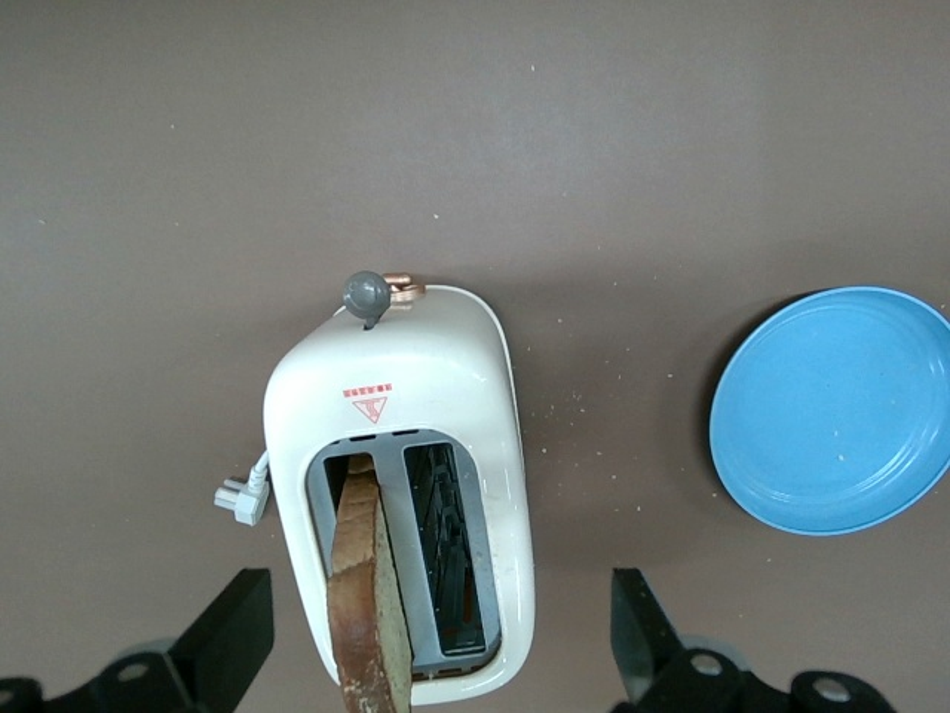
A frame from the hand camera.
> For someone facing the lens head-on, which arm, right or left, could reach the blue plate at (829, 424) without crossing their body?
left
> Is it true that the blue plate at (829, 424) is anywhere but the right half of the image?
no
